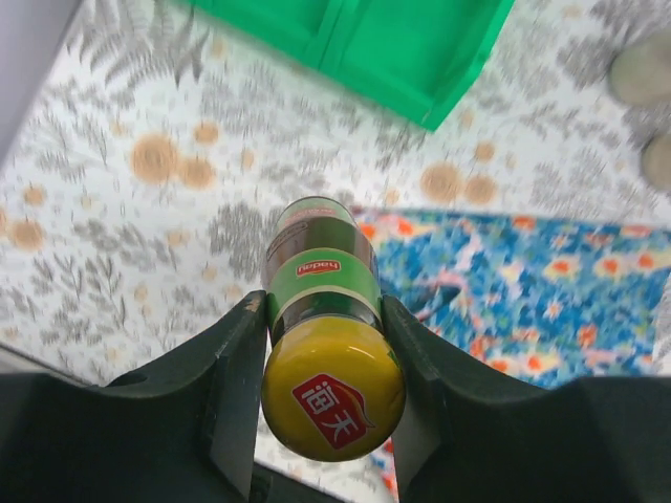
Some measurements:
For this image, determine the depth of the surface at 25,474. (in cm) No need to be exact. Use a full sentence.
The camera sees the surface at 25,474 at a depth of 4 cm.
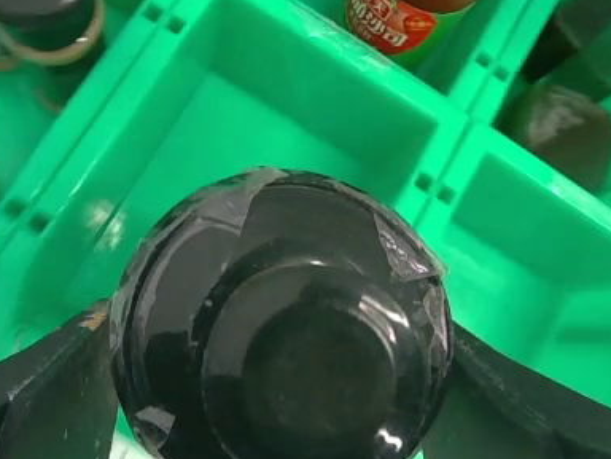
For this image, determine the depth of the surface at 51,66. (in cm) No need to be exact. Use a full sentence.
The camera sees the surface at 51,66 at a depth of 23 cm.
